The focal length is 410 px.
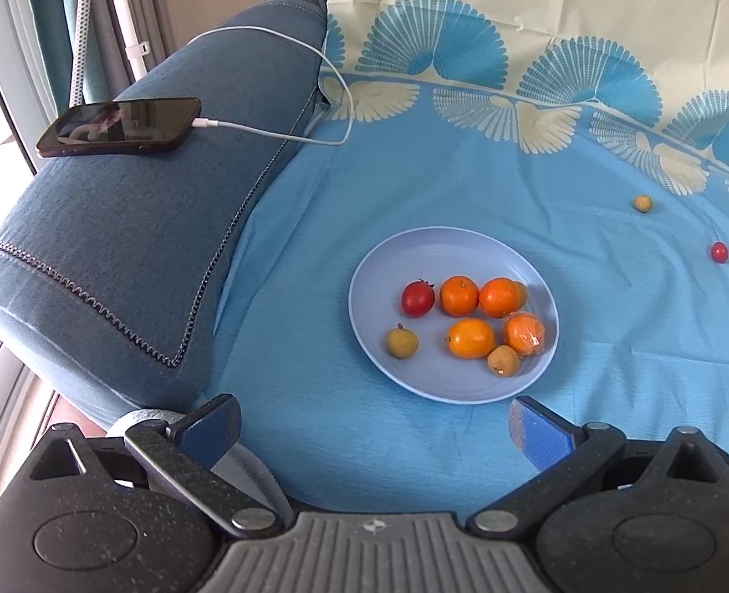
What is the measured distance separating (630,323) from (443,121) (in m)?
0.410

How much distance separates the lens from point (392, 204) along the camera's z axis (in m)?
0.477

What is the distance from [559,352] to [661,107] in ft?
1.755

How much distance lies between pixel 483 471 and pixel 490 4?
67.3 centimetres

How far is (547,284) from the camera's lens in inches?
16.13

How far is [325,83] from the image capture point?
0.621m

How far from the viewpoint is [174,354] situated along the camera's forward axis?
29.6 centimetres

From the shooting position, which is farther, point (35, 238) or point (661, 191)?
point (661, 191)

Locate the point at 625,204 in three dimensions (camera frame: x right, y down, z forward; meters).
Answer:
(0.369, -0.132, 0.494)

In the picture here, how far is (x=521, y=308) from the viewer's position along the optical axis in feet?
1.248

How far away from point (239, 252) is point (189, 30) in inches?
31.50

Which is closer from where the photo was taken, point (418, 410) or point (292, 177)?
point (418, 410)

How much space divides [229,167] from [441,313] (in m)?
0.249

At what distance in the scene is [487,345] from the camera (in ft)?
1.107

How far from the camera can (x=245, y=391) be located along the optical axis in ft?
1.108

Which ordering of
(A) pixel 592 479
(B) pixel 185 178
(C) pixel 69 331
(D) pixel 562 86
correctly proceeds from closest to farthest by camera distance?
(A) pixel 592 479
(C) pixel 69 331
(B) pixel 185 178
(D) pixel 562 86

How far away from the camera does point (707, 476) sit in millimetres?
61

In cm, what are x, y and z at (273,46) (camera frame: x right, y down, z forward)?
(-12.6, -33.7, 47.7)

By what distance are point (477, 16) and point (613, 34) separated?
0.247 m

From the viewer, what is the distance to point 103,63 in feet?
2.104

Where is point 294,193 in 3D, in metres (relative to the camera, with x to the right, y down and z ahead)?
(-0.085, -0.123, 0.480)

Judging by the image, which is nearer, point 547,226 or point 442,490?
point 442,490

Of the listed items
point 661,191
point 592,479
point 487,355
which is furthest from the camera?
point 661,191
